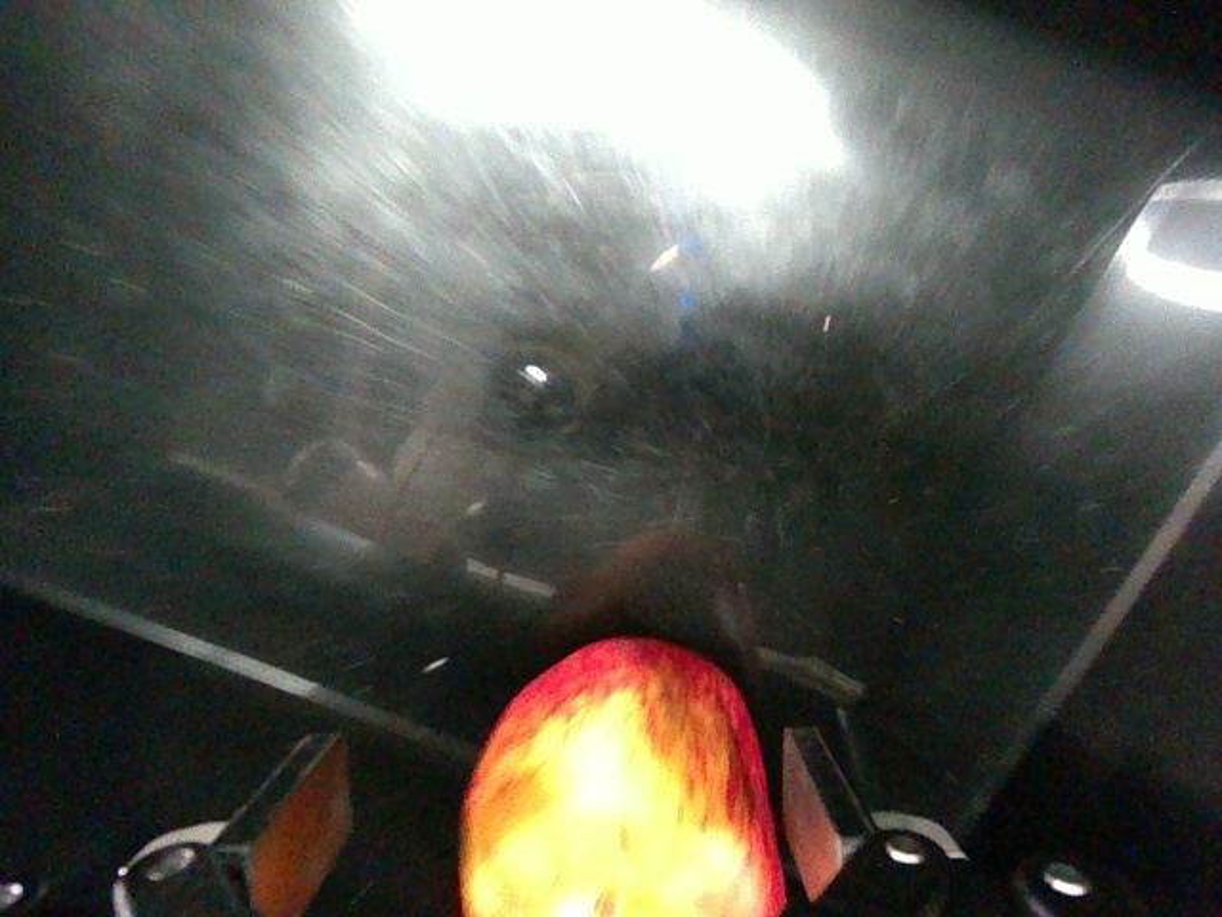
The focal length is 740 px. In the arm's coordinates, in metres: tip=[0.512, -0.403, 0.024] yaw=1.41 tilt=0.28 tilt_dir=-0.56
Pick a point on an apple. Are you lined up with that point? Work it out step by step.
Apple: at (623, 784)
Spot straight below the gripper: (570, 746)
Error right in the picture ≈ 0.014 m
Error up in the picture ≈ 0.008 m, ignoring height (the point only appears below the landing spot because of the viewpoint)
Picture right, in the arm's axes = (cos(yaw), sin(yaw)) = (cos(1.41), sin(1.41)) = (0.160, 0.987)
Picture up, in the arm's axes = (-sin(yaw), cos(yaw)) = (-0.987, 0.160)
Move = error right × picture right + error up × picture up = 0.014 × (0.160, 0.987) + 0.008 × (-0.987, 0.160) = (-0.006, 0.015) m
New position = tip + move = (0.512, -0.403) + (-0.006, 0.015) = (0.506, -0.388) m
Length of the move = √((-0.006)² + 0.015²) = 0.016 m
Lined up (within 0.02 m)? 0.016 < 0.02, so yes
